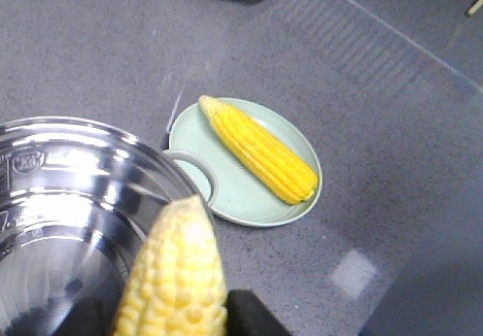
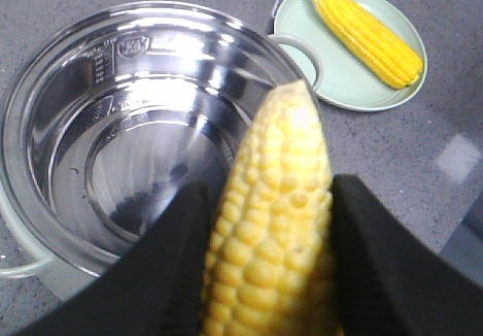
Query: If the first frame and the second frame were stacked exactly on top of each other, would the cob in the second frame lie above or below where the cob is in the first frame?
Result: above
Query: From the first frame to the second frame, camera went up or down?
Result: down
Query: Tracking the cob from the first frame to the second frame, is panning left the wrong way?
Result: yes
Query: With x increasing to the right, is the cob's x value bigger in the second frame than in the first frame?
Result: yes
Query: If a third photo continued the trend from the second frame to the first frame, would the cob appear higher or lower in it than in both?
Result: lower
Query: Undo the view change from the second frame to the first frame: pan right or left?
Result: left
